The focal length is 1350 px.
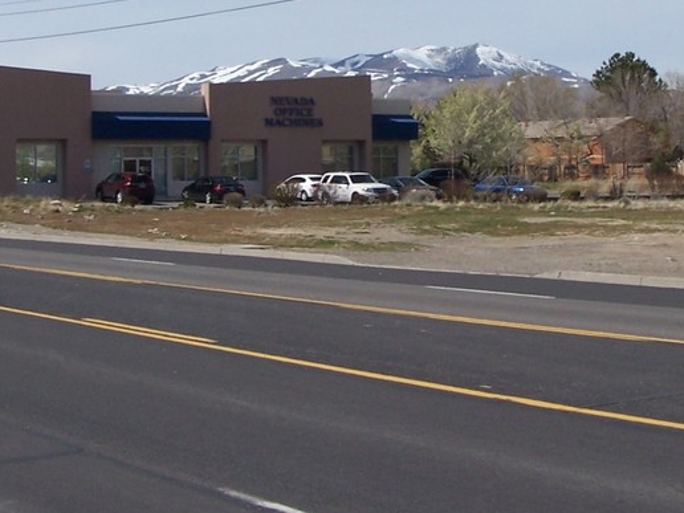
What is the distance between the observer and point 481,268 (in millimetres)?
27248

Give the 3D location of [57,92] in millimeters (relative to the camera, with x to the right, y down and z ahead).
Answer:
(-14363, -8414, 70225)

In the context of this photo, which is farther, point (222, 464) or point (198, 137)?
point (198, 137)

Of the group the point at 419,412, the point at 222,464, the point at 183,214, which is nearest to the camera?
the point at 222,464

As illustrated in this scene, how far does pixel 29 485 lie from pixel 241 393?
3300mm

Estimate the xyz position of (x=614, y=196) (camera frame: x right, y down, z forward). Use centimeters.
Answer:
(1306, -281, 6401)

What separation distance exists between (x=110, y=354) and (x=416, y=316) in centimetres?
442

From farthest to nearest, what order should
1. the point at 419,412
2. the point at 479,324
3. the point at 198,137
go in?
the point at 198,137, the point at 479,324, the point at 419,412

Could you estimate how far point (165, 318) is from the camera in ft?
58.2

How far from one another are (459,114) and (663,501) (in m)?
66.0

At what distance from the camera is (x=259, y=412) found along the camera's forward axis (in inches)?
426

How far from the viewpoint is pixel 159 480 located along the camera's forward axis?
8.66m

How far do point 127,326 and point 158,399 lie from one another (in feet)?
17.9

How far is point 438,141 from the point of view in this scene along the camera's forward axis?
240ft

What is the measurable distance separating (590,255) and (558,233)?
26.4ft

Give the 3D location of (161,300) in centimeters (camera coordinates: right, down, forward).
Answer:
(-261, 61, 2026)

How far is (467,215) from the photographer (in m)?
47.3

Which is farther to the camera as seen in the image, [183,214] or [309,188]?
[309,188]

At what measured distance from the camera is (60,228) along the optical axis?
45.5 meters

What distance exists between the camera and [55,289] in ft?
73.4

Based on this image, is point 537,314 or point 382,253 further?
point 382,253

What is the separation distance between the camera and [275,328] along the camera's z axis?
53.8 feet

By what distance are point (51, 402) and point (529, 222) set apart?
33337 mm
